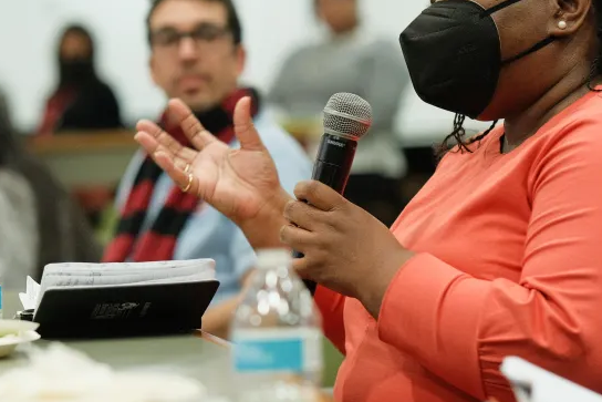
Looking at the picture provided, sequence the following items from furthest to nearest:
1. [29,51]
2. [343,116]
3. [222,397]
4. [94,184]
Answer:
[29,51] → [94,184] → [343,116] → [222,397]

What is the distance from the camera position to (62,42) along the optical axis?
667cm

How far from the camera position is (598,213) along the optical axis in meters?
1.53

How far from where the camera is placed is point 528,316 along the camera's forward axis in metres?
1.51

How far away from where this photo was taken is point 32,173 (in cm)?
344

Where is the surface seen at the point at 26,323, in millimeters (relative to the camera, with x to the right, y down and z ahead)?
(-381, 171, 1793)

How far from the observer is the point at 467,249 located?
174 cm

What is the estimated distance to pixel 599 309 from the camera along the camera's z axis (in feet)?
4.88

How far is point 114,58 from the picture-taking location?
338 inches

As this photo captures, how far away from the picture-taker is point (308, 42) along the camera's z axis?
7299 mm

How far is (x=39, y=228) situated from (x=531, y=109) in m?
1.81

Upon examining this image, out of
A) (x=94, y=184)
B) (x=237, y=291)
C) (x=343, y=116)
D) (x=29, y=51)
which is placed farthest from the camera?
(x=29, y=51)

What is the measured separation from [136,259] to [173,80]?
0.50 m

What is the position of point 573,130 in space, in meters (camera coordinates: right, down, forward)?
(0.33, -0.09, 1.63)

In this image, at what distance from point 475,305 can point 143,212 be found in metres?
1.69

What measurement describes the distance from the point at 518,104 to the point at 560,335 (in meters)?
0.44

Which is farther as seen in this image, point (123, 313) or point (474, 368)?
point (123, 313)

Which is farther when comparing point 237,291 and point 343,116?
point 237,291

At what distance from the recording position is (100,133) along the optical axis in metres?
6.12

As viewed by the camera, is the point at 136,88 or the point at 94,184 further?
the point at 136,88

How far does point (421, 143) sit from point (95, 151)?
2101mm

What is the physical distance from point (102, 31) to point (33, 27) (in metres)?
0.46

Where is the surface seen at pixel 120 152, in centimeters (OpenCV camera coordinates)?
(-83, -22, 595)
